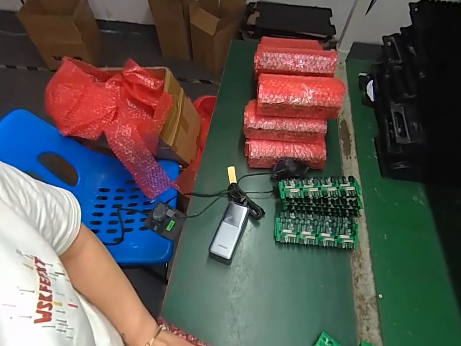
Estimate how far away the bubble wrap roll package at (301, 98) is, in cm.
66.5
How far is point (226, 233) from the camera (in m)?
0.581
